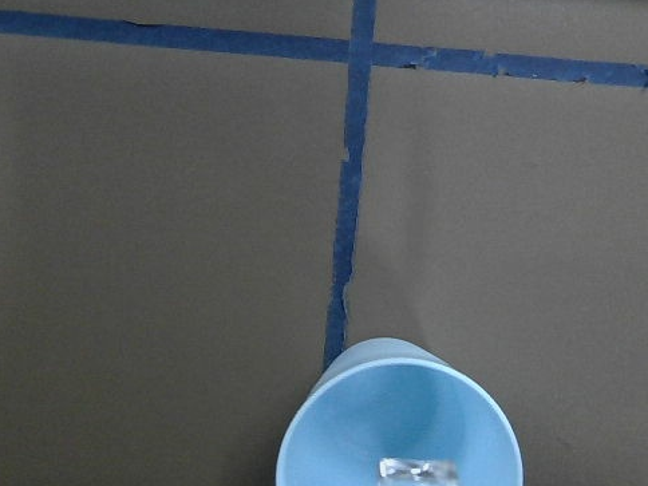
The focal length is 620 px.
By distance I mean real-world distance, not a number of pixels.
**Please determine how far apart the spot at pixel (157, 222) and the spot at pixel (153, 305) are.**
The segment joining the spot at pixel (157, 222) and the spot at pixel (153, 305) has a length of 3.6cm.

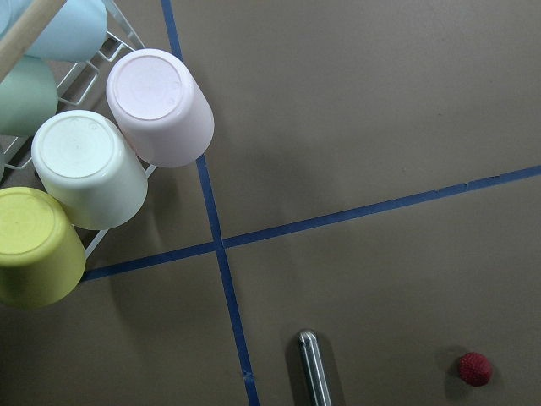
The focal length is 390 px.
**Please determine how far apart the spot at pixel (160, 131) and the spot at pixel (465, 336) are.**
The segment joining the spot at pixel (160, 131) and the spot at pixel (465, 336) has a length of 35.3cm.

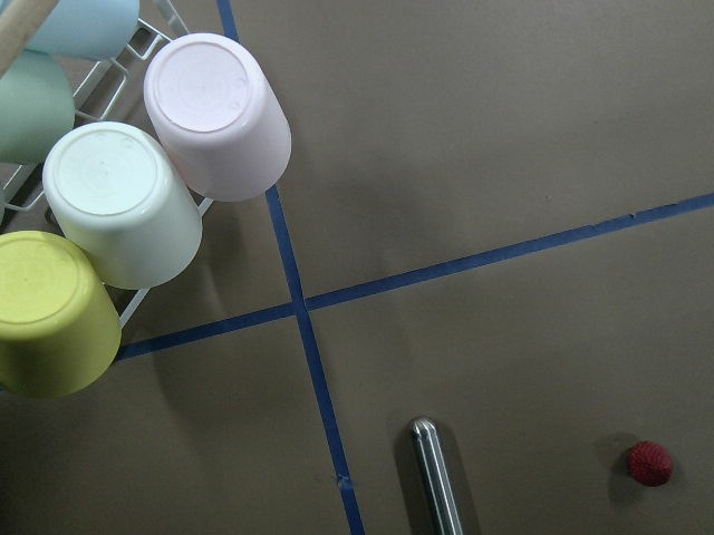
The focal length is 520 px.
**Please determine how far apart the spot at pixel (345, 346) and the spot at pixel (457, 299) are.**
The segment joining the spot at pixel (345, 346) and the spot at pixel (457, 299) has a length of 9.2cm.

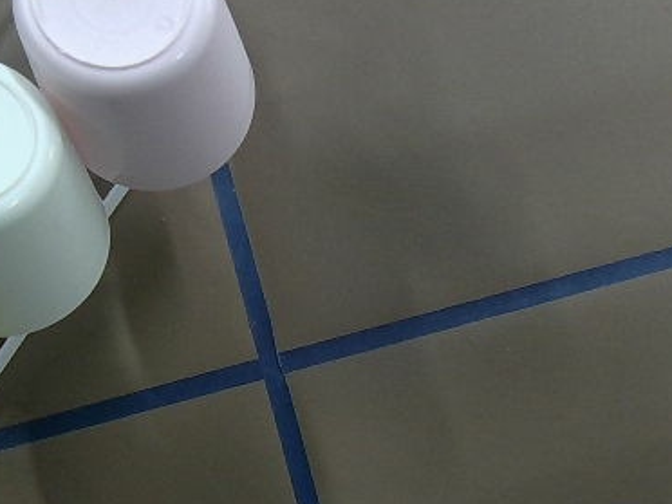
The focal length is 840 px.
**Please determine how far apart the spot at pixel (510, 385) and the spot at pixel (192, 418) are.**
The segment joining the spot at pixel (510, 385) and the spot at pixel (192, 418) has a length of 14.6cm.

